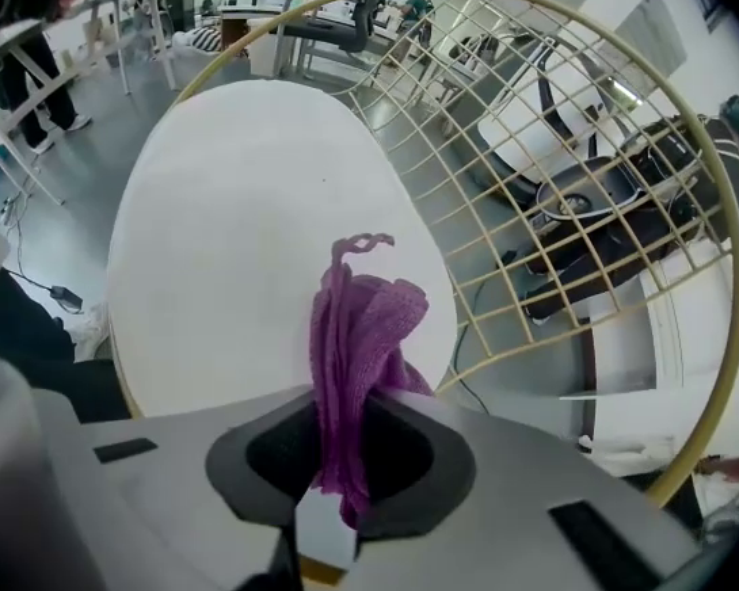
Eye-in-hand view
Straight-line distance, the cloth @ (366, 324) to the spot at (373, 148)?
0.247 m
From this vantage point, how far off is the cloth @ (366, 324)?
0.101 m
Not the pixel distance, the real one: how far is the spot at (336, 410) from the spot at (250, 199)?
0.188 m
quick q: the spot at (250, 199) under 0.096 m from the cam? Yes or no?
no
